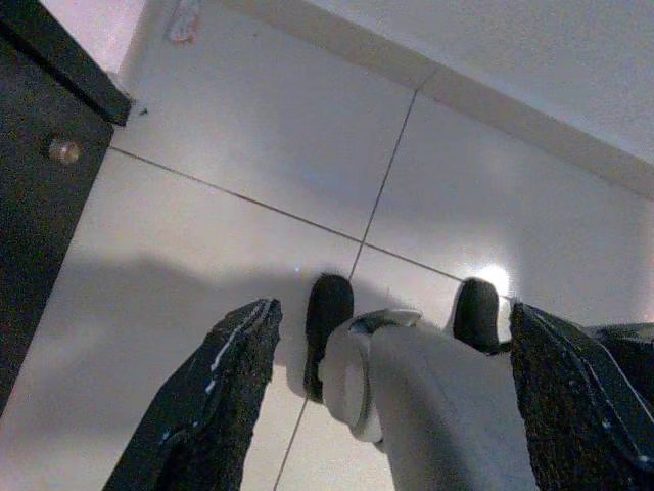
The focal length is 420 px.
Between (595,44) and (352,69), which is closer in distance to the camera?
(595,44)

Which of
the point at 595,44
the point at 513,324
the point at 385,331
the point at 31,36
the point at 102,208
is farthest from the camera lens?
the point at 102,208

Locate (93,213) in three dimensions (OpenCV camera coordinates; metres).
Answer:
(-0.331, -0.048, 0.575)

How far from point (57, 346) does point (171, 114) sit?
0.360m

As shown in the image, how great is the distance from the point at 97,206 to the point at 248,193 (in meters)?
0.209

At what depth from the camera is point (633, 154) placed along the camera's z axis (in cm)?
63.3

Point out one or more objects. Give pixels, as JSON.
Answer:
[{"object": "tiled floor", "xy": [255, 142]}]

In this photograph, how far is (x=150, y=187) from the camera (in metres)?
0.589

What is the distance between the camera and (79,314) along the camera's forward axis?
57.5cm

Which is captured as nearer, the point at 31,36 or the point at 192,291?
the point at 31,36

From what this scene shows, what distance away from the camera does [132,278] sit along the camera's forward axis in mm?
587

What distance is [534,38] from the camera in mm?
493

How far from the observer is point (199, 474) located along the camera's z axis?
0.234 feet

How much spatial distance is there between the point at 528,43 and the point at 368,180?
273mm

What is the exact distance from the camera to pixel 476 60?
555 millimetres

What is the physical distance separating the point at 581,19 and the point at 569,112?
163 mm

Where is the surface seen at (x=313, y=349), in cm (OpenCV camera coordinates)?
(-2.6, 14.8, 60.6)

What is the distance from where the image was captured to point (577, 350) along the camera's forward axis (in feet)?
0.273
